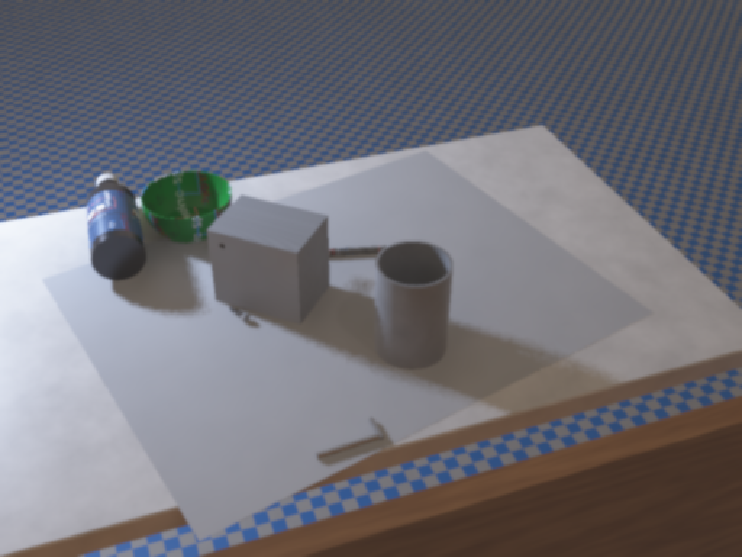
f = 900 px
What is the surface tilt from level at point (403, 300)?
approx. 90°
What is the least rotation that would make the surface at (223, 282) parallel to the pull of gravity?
approx. 0°
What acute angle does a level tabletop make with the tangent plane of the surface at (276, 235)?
approx. 0°
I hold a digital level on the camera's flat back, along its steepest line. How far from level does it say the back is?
approx. 52°
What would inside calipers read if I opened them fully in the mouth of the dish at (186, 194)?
approx. 11.2 centimeters
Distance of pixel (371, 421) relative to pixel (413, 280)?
approx. 17.2 centimeters
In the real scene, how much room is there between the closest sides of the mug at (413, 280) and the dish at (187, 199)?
approx. 23.7 centimeters
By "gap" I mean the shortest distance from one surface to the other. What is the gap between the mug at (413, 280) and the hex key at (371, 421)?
approx. 8.1 centimeters
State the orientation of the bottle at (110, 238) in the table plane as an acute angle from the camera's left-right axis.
approx. 73°
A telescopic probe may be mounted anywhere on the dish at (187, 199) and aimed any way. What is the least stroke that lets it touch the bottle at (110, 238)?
approx. 0.6 centimeters
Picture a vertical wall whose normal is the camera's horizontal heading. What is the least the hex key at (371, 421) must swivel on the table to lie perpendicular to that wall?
approx. 66°
